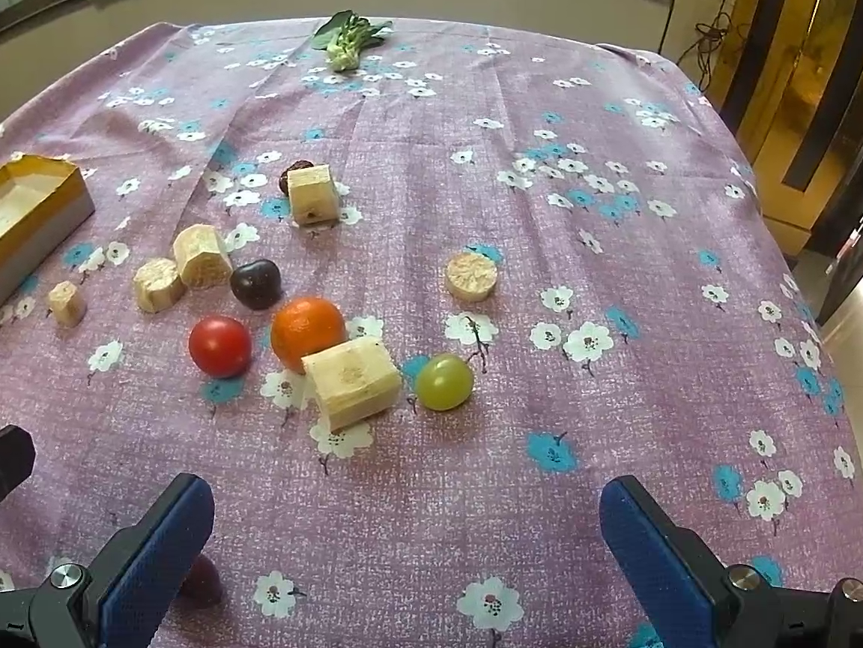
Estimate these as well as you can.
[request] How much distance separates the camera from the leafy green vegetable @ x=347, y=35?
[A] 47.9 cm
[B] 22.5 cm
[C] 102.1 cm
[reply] A
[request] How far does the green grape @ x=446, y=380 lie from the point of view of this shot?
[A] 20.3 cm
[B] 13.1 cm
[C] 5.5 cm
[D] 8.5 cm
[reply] A
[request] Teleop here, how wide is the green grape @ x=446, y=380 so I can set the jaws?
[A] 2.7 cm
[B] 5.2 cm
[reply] A
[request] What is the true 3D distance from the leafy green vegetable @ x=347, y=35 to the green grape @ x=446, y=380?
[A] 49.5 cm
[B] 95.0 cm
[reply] A
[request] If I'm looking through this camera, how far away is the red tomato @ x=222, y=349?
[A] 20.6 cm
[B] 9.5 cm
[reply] A
